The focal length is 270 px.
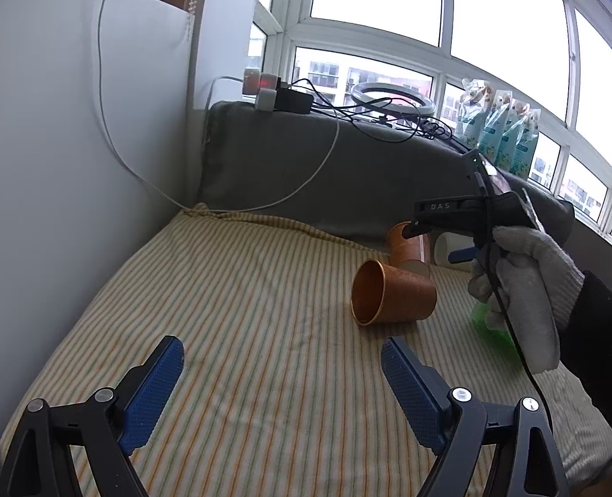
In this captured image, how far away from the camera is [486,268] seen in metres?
0.232

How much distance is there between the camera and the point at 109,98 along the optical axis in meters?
0.241

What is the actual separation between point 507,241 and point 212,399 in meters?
0.294

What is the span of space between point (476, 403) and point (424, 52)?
4.422 feet

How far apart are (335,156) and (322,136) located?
0.128 feet

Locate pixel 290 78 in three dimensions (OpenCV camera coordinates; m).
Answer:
(-0.053, -0.760, 1.046)

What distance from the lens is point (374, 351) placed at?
0.265 metres

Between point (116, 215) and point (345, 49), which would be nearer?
point (116, 215)

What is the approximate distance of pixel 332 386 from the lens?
21.9cm

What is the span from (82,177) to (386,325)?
40.6 cm

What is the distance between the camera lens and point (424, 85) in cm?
102.5

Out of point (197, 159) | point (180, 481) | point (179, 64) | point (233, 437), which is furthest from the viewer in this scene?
point (197, 159)

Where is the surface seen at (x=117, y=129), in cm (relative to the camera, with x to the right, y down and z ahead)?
(-24.9, -16.7, 27.7)

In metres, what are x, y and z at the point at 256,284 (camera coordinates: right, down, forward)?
(-0.060, 0.044, 0.327)

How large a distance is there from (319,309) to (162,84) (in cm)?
42.2

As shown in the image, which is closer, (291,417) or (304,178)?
(291,417)

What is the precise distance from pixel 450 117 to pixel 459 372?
1257 mm

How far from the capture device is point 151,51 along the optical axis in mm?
281

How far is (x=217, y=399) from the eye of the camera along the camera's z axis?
0.187 meters

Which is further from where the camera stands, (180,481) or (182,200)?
(182,200)

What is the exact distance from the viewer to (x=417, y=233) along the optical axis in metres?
0.317

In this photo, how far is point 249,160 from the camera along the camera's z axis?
467 mm

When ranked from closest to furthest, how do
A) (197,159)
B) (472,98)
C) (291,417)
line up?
(291,417) < (197,159) < (472,98)
